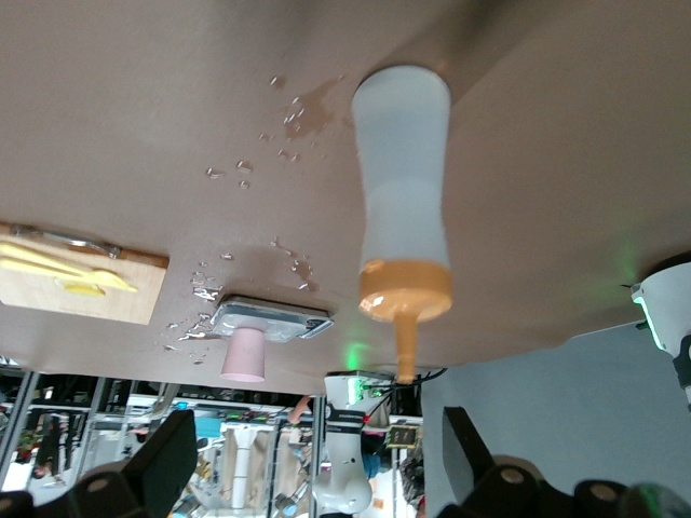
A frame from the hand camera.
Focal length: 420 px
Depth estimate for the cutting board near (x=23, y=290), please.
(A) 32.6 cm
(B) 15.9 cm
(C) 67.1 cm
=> C
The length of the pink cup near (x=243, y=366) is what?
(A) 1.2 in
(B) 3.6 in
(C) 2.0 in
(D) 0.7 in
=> B
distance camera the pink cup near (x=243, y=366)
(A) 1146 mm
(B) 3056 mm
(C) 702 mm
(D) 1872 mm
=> C
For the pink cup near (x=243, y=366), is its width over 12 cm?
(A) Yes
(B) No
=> B
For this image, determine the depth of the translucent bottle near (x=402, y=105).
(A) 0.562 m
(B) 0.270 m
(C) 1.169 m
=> B
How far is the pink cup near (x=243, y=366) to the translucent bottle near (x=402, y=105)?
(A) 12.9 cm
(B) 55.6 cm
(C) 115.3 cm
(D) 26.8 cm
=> B
